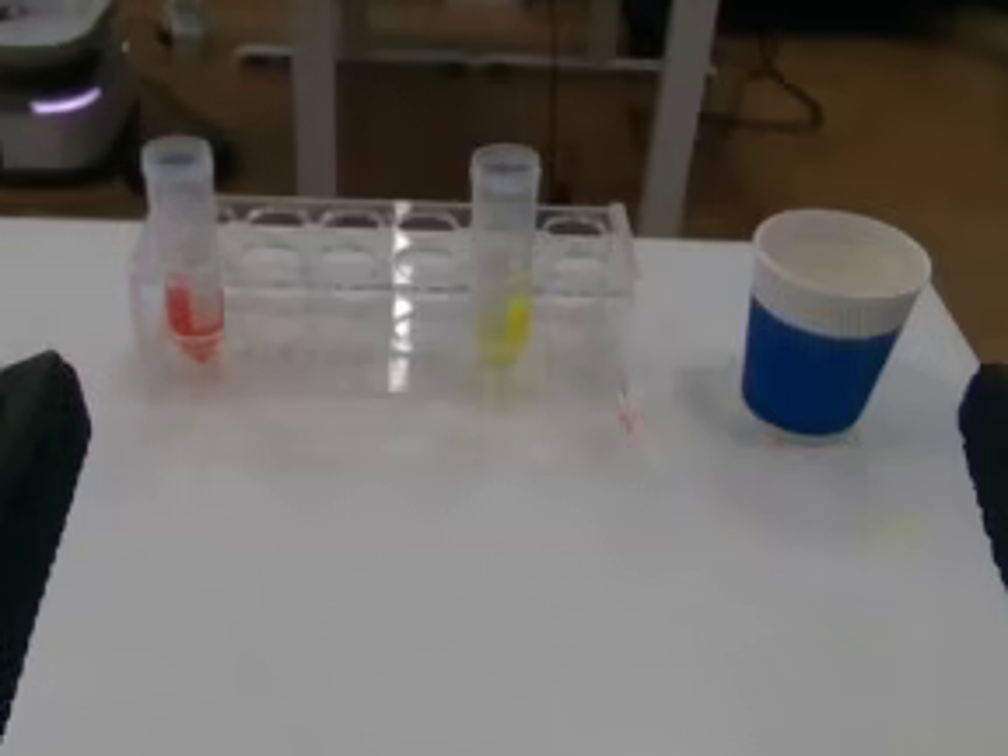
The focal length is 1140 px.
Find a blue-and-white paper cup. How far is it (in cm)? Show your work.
Pixel: (841, 278)
Edges: (762, 416), (861, 219)
Apparent span = √((861 − 762)² + (416 − 219)²) = 220 px
Real span ≈ 10.4 cm
Depth = focal length × real span ÷ apparent span = 1140 × 10.4 ÷ 220 = 53.9 cm
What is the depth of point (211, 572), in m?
0.47
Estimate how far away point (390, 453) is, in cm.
53.9
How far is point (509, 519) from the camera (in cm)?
50.4
